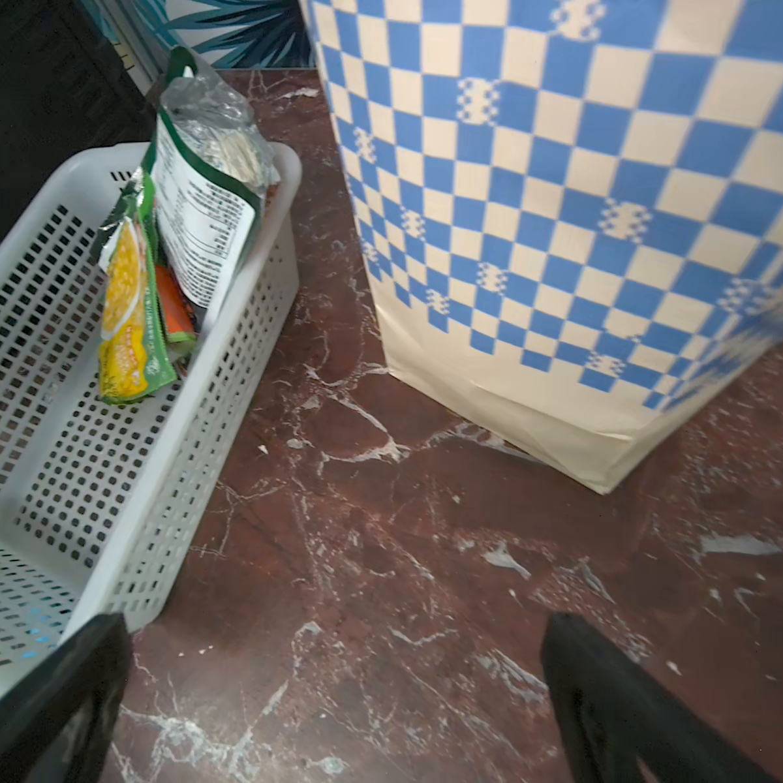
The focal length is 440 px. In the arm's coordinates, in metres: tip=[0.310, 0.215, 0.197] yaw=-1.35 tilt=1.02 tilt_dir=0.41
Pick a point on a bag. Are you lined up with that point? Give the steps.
Bag: pixel (633, 177)
Spot straight below the gripper: (431, 650)
Offset right in the picture ~ 0.083 m
Offset up in the picture ~ 0.095 m
Picture right, in the arm's axes = (cos(yaw), sin(yaw)) = (cos(-1.35), sin(-1.35)) = (0.219, -0.976)
Picture up, in the arm's axes = (-sin(yaw), cos(yaw)) = (0.976, 0.219)
Move = offset right * picture right + offset up * picture up = 0.083 * (0.219, -0.976) + 0.095 * (0.976, 0.219) = (0.111, -0.060) m
Target = tip + move = (0.310, 0.215) + (0.111, -0.060) = (0.421, 0.155) m
Length of the move = sqrt(0.111**2 + (-0.060)**2) = 0.126 m
Lined up (within 0.02 m)? 0.126 >= 0.02, so no
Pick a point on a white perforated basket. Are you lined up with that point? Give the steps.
White perforated basket: pixel (11, 512)
Spot straight below the gripper: (431, 650)
Offset right in the picture ~ -0.349 m
Offset up in the picture ~ 0.096 m
Picture right, in the arm's axes = (cos(yaw), sin(yaw)) = (cos(-1.35), sin(-1.35)) = (0.219, -0.976)
Picture up, in the arm's axes = (-sin(yaw), cos(yaw)) = (0.976, 0.219)
Move = offset right * picture right + offset up * picture up = -0.349 * (0.219, -0.976) + 0.096 * (0.976, 0.219) = (0.017, 0.362) m
Target = tip + move = (0.310, 0.215) + (0.017, 0.362) = (0.327, 0.577) m
Length of the move = sqrt(0.017**2 + 0.362**2) = 0.362 m
Lined up (within 0.02 m)? 0.362 >= 0.02, so no
